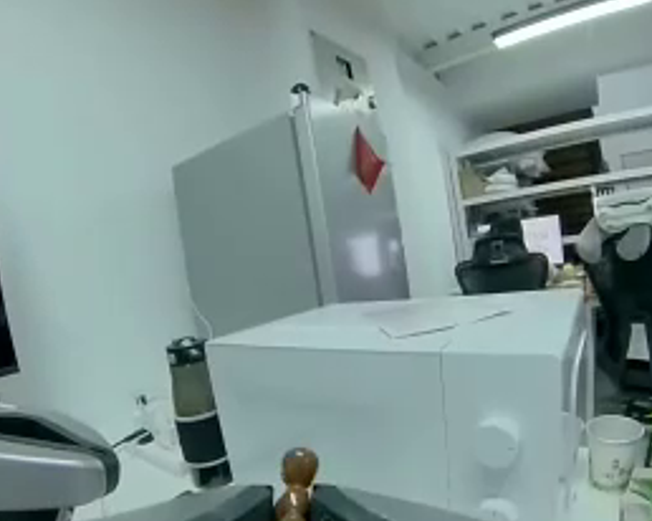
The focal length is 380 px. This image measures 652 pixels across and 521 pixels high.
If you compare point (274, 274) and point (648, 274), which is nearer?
point (274, 274)

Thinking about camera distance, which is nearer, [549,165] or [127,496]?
[127,496]

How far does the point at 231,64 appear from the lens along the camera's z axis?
1.53 m

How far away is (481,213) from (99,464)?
11.739ft

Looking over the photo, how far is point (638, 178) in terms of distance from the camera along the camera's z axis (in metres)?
2.47

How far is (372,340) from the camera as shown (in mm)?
392

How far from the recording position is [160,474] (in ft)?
2.01

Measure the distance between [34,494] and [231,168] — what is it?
101.2cm

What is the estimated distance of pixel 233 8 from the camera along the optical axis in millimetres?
1598

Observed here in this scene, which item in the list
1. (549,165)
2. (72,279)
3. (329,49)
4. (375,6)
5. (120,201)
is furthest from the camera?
(549,165)

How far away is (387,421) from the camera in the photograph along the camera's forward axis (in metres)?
0.35

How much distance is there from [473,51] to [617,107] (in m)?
1.69

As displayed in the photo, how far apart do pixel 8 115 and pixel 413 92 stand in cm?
289.1

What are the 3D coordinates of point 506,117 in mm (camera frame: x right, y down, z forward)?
(2070, -1662, 4149)

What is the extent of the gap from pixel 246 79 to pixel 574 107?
4.10 metres

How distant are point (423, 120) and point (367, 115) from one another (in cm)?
137.3

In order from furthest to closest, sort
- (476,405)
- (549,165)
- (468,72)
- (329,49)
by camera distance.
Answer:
(549,165) → (468,72) → (329,49) → (476,405)

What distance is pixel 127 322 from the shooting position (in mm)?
1066

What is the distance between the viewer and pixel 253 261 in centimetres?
104.4

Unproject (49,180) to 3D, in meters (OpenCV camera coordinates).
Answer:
(-0.787, -0.248, 0.943)

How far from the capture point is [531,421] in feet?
0.85

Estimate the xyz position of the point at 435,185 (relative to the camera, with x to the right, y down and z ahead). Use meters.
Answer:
(0.884, -0.607, 3.049)

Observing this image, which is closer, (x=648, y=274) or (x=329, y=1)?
(x=648, y=274)
